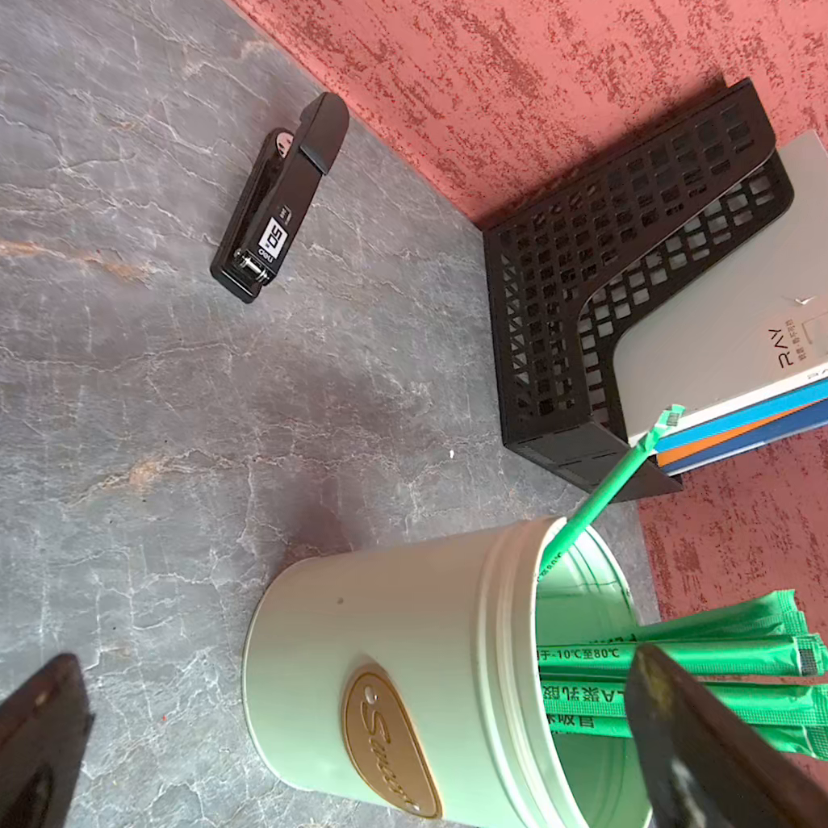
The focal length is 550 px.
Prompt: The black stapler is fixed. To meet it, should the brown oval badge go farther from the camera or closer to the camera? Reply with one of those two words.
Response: farther

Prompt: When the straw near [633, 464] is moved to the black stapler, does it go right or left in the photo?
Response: left

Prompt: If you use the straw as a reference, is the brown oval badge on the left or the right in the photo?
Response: left

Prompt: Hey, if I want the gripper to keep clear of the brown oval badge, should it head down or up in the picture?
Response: up

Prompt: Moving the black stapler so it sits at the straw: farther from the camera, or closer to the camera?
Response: closer

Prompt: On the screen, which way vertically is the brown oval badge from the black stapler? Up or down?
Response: down

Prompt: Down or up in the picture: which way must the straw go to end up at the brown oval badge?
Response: down

